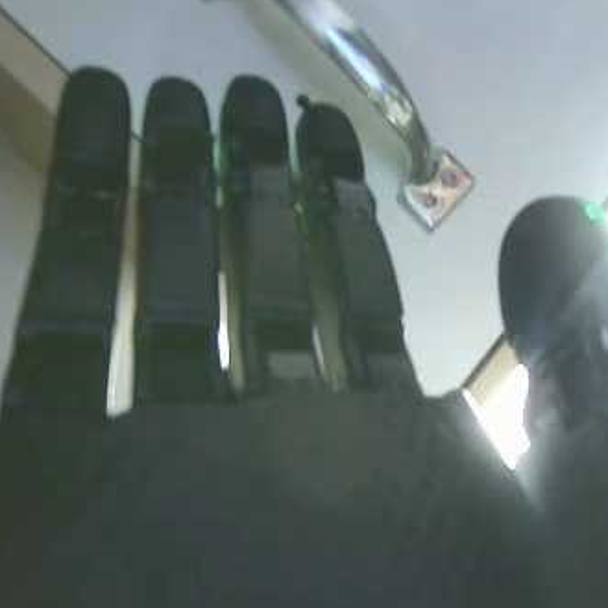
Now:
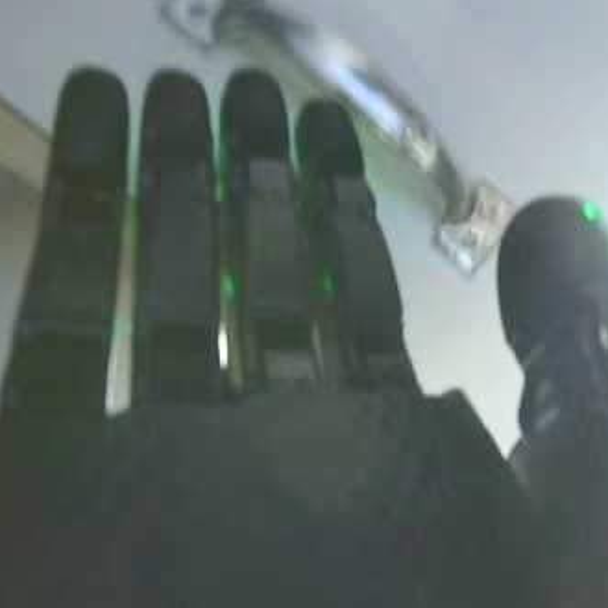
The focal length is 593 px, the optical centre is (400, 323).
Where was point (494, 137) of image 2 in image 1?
[458, 111]
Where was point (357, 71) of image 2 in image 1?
[345, 33]
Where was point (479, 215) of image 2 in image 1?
[440, 179]
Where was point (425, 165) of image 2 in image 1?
[399, 123]
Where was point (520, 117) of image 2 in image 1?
[481, 96]
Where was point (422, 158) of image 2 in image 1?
[397, 115]
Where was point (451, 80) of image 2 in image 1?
[424, 56]
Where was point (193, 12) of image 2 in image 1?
out of view
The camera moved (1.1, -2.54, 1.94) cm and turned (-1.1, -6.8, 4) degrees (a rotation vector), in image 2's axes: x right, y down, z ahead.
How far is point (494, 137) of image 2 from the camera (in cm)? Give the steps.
Match in image 1: (458, 111)
Lens distortion: small
Corrected for the turn = (458, 111) rotated by (1.1, 6.8, -4) degrees = (515, 88)
Disparity in y = 88 - 137 = -49 px
Pixels from centre = 88 - 323 = -235 px
Depth = (focal length · move down - pixels from centre · move ahead) / disparity = (593 · (-2.54) - (-235) · 1.94) / (-49) = (-1506.22 - (-455.9)) / (-49) = -1050.32 / (-49) = 21.4 cm
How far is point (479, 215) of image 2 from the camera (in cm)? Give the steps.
Match in image 1: (440, 179)
Lens distortion: small
Corrected for the turn = (440, 179) rotated by (1.1, 6.8, -4) degrees = (501, 160)
Disparity in y = 160 - 215 = -55 px
Pixels from centre = 160 - 323 = -163 px
Depth = (focal length · move down - pixels from centre · move ahead) / disparity = (593 · (-2.54) - (-163) · 1.94) / (-55) = (-1506.22 - (-316.22)) / (-55) = -1190 / (-55) = 21.6 cm
